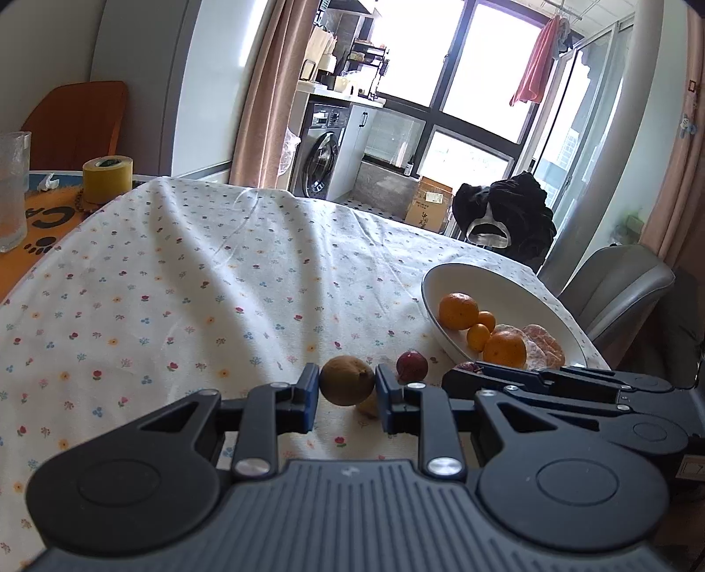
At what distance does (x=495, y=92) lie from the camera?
2109 millimetres

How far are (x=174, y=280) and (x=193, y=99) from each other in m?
0.792

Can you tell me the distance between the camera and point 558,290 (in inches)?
46.83

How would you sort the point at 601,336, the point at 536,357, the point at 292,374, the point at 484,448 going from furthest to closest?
the point at 601,336 → the point at 536,357 → the point at 292,374 → the point at 484,448

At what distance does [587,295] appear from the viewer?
3.386 feet

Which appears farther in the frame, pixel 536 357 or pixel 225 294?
pixel 536 357

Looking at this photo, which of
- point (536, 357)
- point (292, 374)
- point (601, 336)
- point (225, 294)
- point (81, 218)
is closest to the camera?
point (292, 374)

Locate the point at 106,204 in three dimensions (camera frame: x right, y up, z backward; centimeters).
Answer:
(-30.4, 11.3, -31.8)

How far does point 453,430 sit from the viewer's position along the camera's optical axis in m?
0.073

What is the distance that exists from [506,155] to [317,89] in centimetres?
177.3

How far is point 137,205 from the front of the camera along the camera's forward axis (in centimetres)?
34.4

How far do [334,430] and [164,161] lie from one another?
93.3 cm

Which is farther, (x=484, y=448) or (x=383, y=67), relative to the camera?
(x=383, y=67)

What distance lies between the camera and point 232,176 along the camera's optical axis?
3.675 ft

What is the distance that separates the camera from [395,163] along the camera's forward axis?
2.731m

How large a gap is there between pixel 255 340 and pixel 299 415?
0.135 meters

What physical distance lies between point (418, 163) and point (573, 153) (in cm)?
157.1

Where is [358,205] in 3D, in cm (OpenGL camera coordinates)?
(8.5, 75.4, -272.9)

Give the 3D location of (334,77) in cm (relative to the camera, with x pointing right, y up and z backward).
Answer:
(-8.8, 130.7, -166.6)

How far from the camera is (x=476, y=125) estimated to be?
2.316m

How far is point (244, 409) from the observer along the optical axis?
0.082m

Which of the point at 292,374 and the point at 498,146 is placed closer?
the point at 292,374
